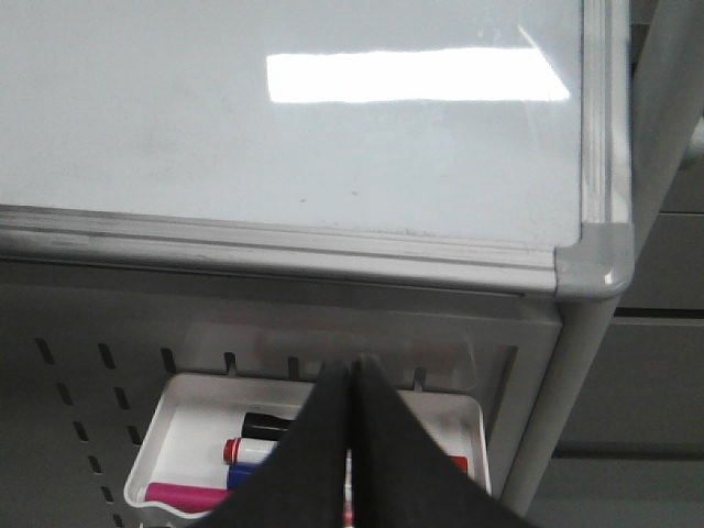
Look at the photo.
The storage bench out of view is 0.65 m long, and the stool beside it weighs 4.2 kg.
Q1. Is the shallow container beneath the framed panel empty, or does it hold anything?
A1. It is not empty, as several items are lying in it.

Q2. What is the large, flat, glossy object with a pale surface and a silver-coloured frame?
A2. It appears to be a whiteboard.

Q3. how far away is pixel <124, 386> from the camera in this shot
Report lengths in millimeters.
A3. 360 millimetres

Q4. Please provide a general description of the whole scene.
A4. A glossy framed panel occupies the upper part of the view, in front of a grey metal structure with rows of slots. Below it is a white tray of colourful, marker-like items, partly hidden by a dark, blurred shape in the foreground. A slanted grey post and darker grey surfaces are visible on the right.

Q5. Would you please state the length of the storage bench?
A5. The storage bench is 0.65 m long.

